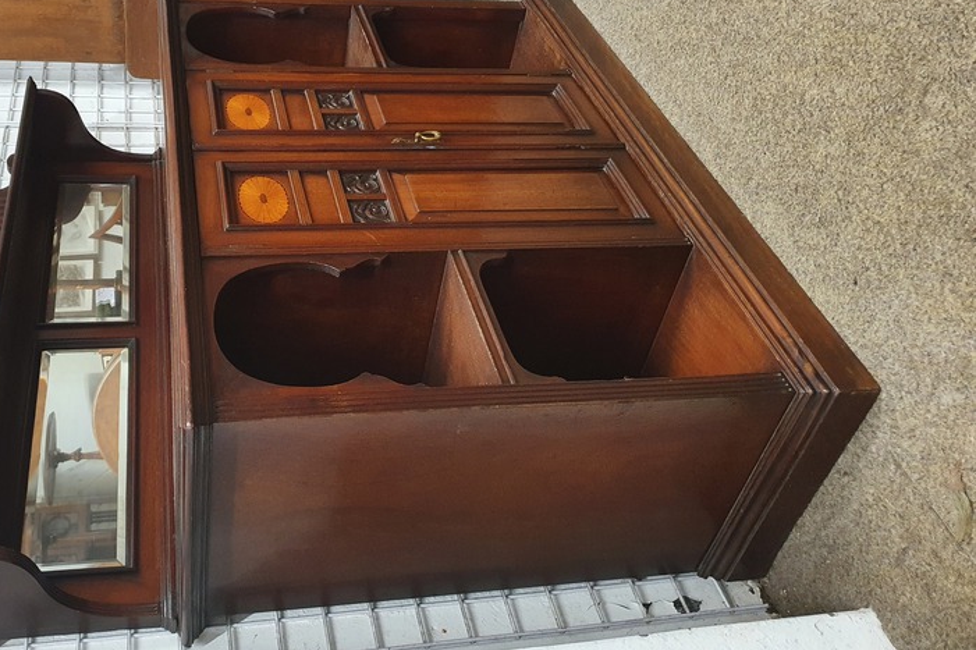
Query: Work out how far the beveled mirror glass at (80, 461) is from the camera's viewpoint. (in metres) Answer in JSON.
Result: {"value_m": 2.025}
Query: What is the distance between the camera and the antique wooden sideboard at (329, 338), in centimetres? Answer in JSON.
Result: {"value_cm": 205.8}
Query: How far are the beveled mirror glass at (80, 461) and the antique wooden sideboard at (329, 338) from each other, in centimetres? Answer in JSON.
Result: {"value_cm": 43.2}
